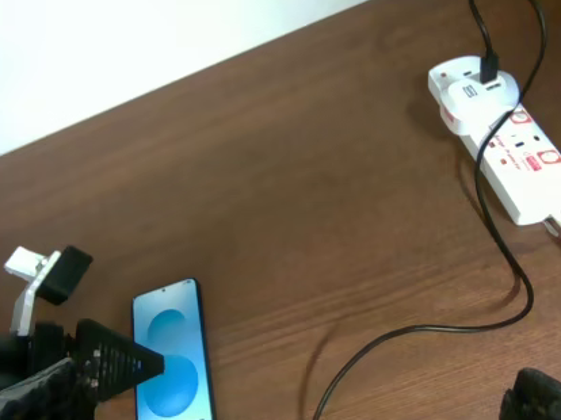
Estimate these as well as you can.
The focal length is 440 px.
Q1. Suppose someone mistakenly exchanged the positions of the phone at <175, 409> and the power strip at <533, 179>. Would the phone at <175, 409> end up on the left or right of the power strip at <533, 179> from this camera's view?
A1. Right

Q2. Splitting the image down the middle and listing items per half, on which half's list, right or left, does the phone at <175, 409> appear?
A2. Left

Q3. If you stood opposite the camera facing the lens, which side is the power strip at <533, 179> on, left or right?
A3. Left

